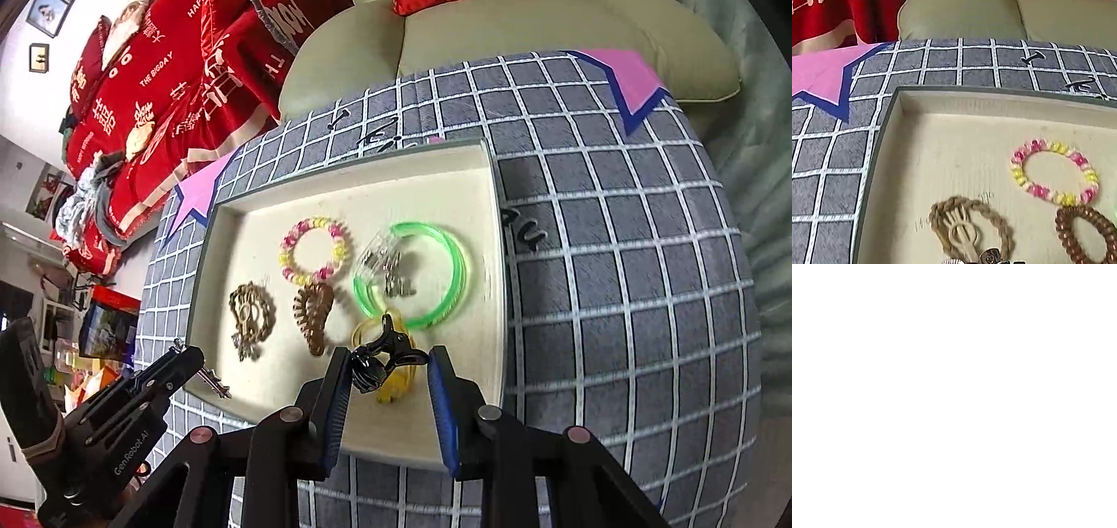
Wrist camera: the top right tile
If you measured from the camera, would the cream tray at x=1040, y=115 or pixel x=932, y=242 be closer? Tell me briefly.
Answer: Pixel x=932, y=242 is in front.
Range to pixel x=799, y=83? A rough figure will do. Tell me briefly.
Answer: Pixel x=799, y=83 sits about 33 cm away.
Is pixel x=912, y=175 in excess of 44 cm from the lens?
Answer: No
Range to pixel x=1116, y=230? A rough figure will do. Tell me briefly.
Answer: 17 cm or so.
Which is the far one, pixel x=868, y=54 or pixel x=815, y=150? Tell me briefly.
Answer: Pixel x=868, y=54, it's more distant.
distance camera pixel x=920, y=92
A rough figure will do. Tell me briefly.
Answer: That's 25 cm.
